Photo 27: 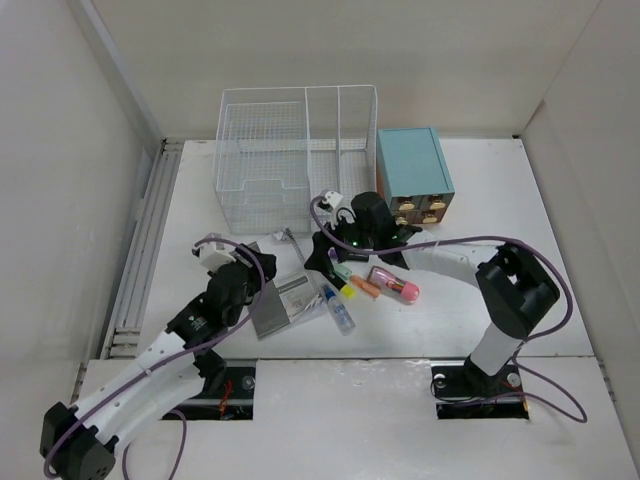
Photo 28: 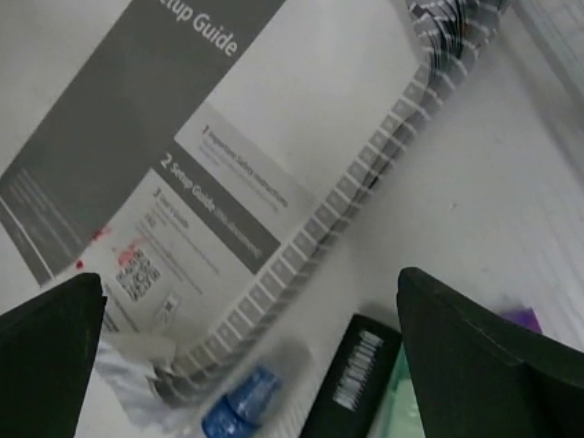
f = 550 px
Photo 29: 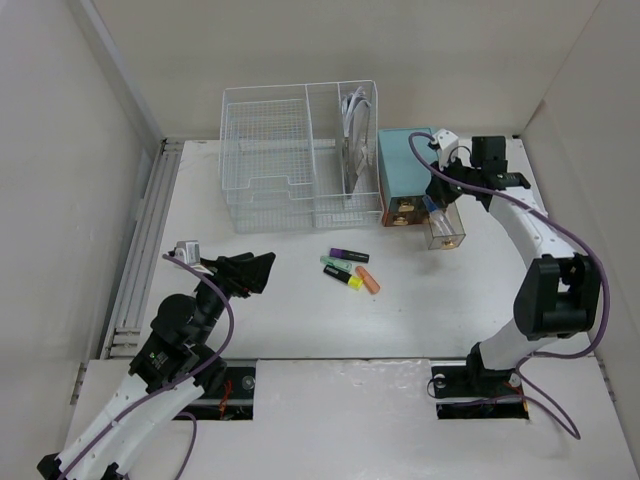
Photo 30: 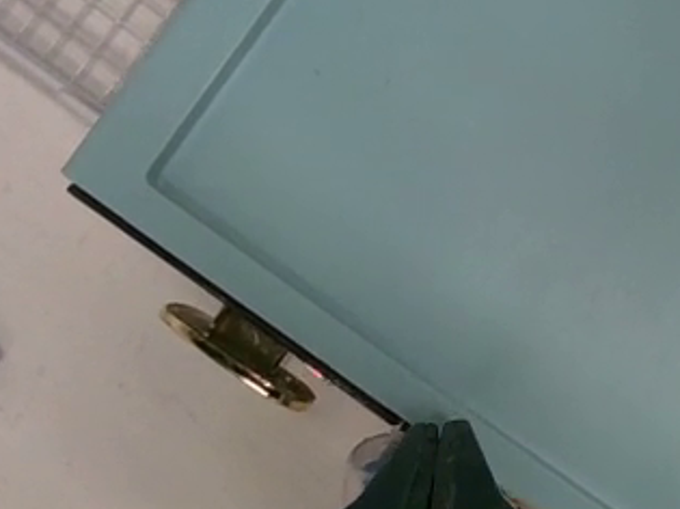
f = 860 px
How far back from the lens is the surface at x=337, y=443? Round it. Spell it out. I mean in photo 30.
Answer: twelve inches
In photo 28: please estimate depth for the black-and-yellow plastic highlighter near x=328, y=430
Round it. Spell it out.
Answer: nine inches
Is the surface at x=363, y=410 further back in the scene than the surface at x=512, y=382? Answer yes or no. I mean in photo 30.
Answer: yes
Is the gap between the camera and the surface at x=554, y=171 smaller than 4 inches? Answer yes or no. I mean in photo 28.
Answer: no
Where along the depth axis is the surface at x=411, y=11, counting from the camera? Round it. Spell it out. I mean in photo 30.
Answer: seven inches
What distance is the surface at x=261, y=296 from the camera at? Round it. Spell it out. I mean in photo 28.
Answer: nine inches
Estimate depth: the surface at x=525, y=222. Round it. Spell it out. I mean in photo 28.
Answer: nine inches
